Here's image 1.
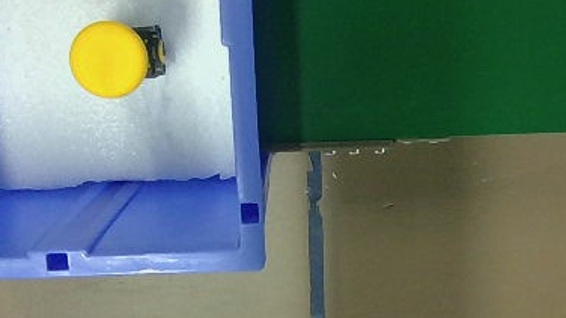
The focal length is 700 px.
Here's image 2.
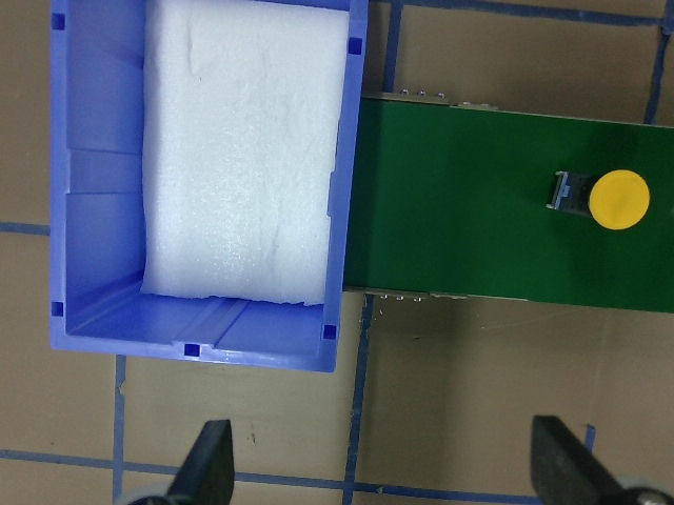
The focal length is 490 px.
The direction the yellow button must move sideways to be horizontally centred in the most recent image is left.
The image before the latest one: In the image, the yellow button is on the left.
